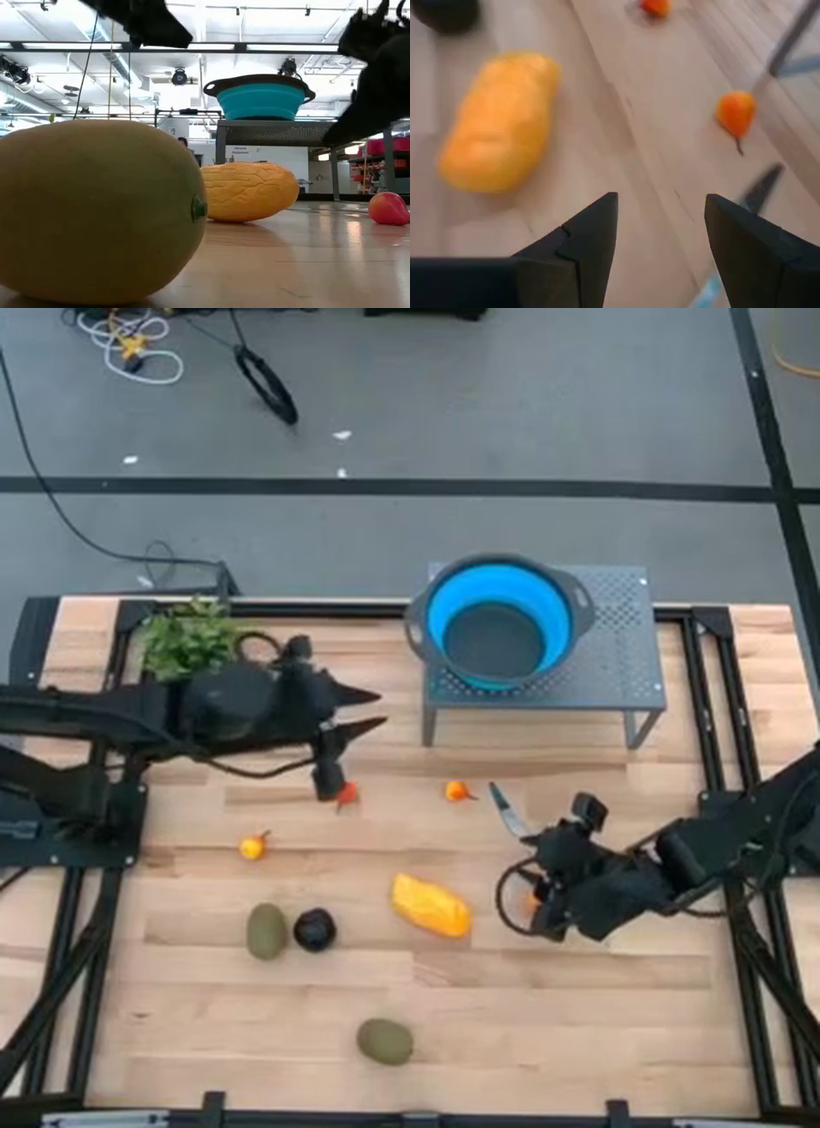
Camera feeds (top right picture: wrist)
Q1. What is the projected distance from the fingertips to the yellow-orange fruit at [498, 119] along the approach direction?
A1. about 6.0 centimetres

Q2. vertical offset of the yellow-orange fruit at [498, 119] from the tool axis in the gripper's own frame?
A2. 1.9 centimetres up

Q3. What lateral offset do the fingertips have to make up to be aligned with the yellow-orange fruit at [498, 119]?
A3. 9.3 centimetres to the left

